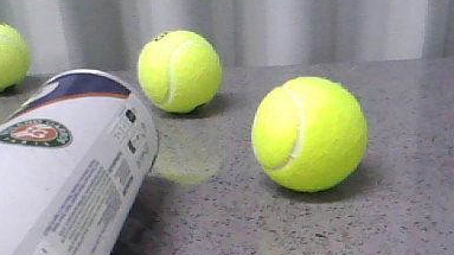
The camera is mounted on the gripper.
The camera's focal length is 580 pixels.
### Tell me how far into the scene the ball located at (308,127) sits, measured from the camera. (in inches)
Close to 12.4 in.

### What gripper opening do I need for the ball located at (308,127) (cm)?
6.6 cm wide.

